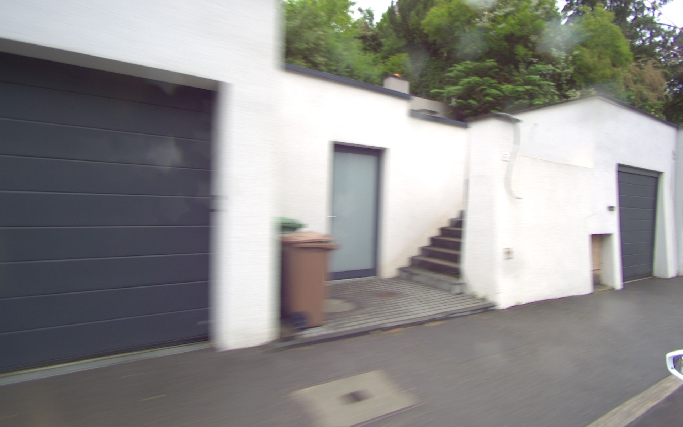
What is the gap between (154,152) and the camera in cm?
299

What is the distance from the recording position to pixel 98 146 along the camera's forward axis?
277cm

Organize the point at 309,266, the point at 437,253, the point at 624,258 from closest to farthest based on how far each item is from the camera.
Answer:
the point at 309,266
the point at 437,253
the point at 624,258

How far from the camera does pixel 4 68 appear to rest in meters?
2.46

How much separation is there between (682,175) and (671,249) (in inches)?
69.9

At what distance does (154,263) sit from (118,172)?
782 millimetres

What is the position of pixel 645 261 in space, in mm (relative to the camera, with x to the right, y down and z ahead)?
(7247, 1039, 8429)

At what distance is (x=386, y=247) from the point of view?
6299mm

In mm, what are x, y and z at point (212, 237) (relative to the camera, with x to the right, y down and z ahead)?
(-1184, 185, 3151)

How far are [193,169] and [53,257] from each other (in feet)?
4.03

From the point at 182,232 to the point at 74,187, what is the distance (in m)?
0.85

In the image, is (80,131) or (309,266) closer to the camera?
(80,131)

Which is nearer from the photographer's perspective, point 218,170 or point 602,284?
point 218,170

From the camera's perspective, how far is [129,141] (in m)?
2.94

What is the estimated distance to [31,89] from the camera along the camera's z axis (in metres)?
2.57

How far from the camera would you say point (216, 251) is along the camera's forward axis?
3100 mm

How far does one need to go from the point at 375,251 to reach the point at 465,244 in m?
1.66

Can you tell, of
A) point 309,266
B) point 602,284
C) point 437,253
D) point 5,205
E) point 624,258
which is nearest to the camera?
point 5,205

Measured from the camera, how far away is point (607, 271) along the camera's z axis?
22.5 feet

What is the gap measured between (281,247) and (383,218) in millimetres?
2916

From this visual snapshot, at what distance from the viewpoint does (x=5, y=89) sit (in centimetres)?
251

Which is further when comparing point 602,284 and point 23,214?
point 602,284

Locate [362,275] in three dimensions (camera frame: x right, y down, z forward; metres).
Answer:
(0.33, 1.03, 6.27)
